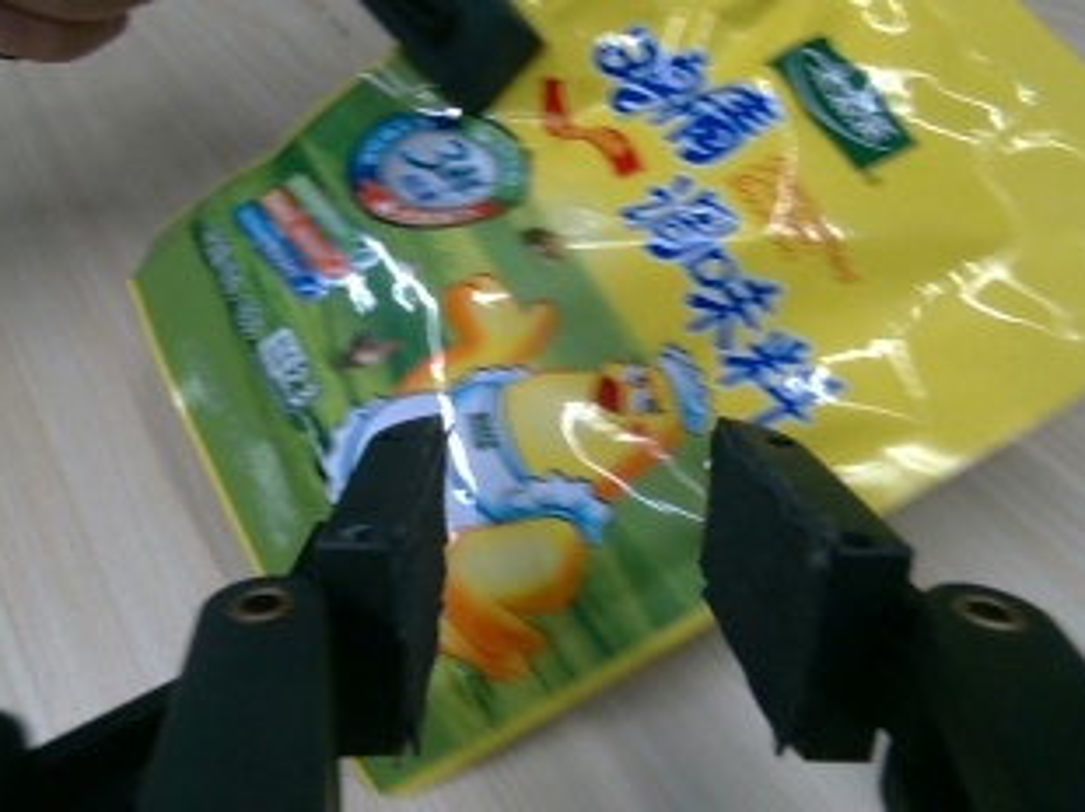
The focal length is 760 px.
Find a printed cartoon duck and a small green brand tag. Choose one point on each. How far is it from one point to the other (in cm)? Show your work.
Printed cartoon duck: pixel (533, 435), depth ≈ 15.2 cm
Small green brand tag: pixel (834, 103), depth ≈ 15.5 cm
Gap in the image plane ≈ 9.2 cm
Depth gap = 15.5 − 15.2 = 0.3 cm
Distance = √(gap in the image plane² + depth gap²) = √(9.2² + 0.3²) = 9.2 cm
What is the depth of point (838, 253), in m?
0.149
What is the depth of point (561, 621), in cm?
14.9
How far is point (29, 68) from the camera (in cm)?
30.6
